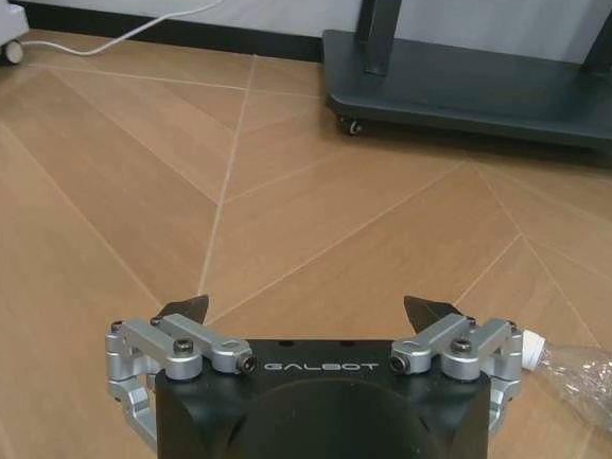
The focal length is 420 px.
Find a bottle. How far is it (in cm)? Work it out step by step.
Pixel: (590, 377)
Endpoints: (570, 404), (591, 348)
Span in the image = sqrt((591 - 570)**2 + (404 - 348)**2) = 60 px
Actual span ~ 5.4 cm
Distance = focal length * actual span / span in the image = 420 * 5.4 / 60 = 37.8 cm
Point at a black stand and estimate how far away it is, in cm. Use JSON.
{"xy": [389, 78], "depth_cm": 72.8}
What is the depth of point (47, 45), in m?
0.897
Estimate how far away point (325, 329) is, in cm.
38.8
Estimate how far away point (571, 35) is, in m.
0.993
